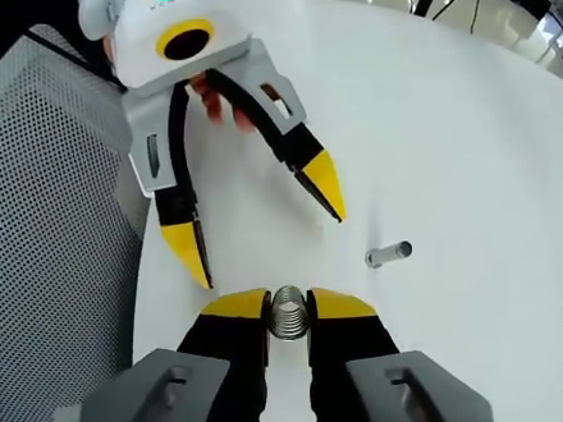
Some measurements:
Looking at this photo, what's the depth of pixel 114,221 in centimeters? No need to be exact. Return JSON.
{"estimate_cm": 22}
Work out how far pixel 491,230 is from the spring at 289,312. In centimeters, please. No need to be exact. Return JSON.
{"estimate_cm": 26}
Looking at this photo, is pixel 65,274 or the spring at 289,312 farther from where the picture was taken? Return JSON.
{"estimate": "pixel 65,274"}
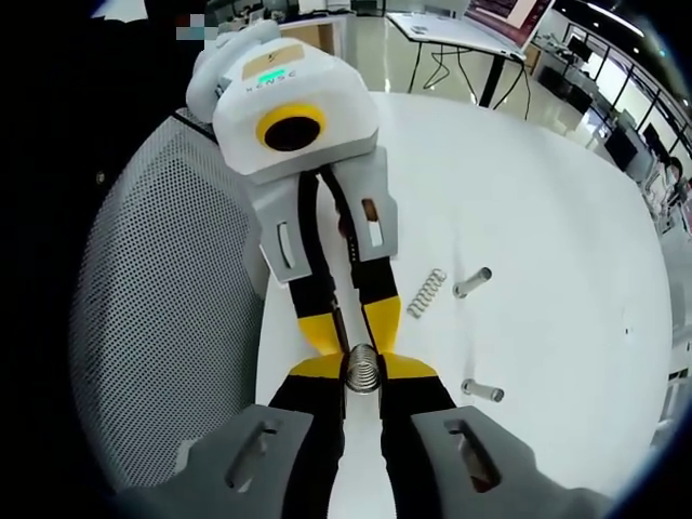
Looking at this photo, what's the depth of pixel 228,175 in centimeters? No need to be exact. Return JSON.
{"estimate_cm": 21}
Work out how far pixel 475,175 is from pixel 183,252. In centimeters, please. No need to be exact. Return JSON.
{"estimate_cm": 36}
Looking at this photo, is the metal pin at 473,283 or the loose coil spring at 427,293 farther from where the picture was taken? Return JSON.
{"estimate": "loose coil spring"}
